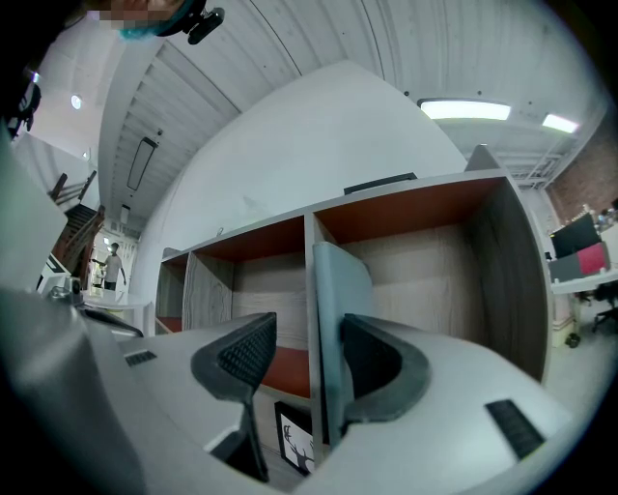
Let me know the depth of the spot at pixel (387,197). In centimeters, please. 14.2 cm
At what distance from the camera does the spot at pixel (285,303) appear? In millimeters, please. 296 mm
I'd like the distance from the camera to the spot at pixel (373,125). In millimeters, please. 342 mm
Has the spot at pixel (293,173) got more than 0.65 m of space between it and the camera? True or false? false
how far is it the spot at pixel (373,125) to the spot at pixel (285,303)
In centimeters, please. 53.6 cm
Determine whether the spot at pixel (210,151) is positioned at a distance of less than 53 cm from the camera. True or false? false
